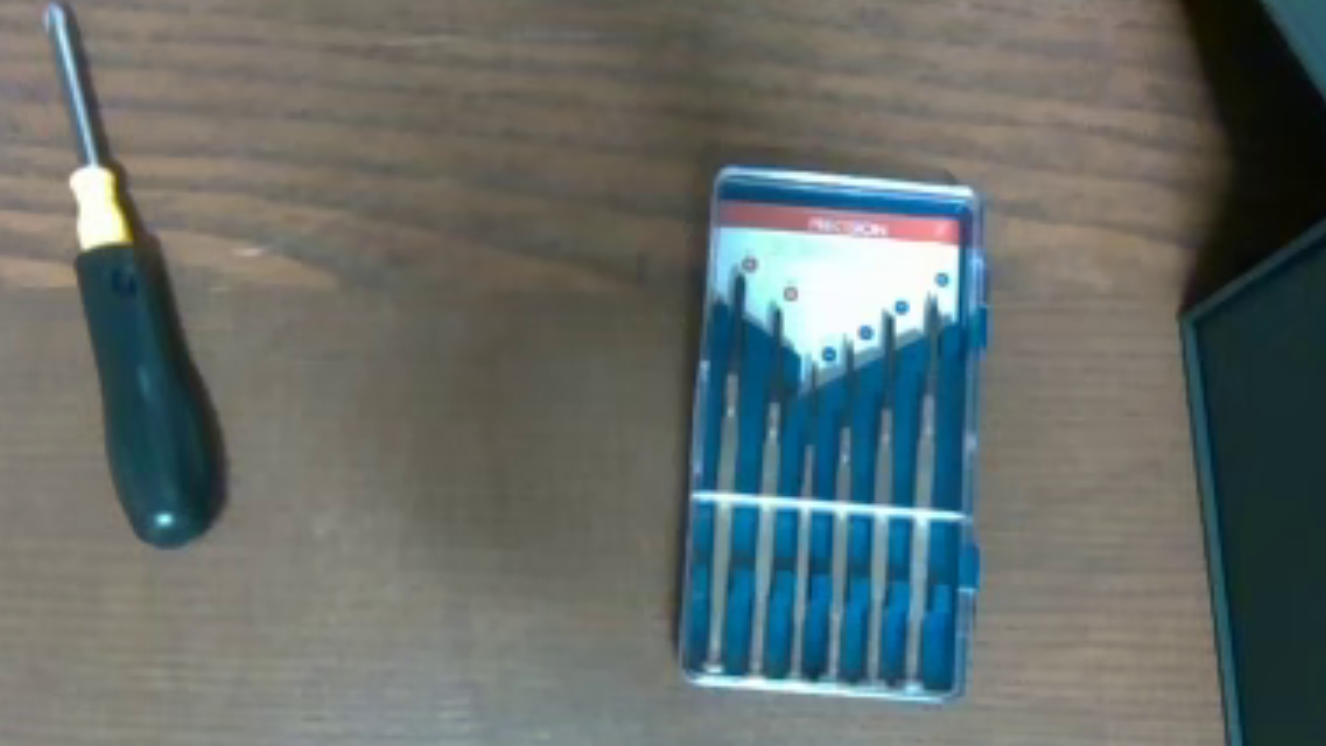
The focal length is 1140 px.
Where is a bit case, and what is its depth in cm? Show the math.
Position in the image: (841, 344)
Edges: (823, 690), (854, 180)
Apparent size = sqrt((854 - 823)**2 + (690 - 180)**2) = 511 px
Actual size ~ 13.4 cm
Depth = focal length * actual size / apparent size = 1140 * 13.4 / 511 = 29.9 cm
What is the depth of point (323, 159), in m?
0.301
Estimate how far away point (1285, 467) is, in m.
0.260
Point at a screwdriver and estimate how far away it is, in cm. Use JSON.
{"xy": [166, 471], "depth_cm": 27.1}
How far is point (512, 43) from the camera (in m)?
0.307
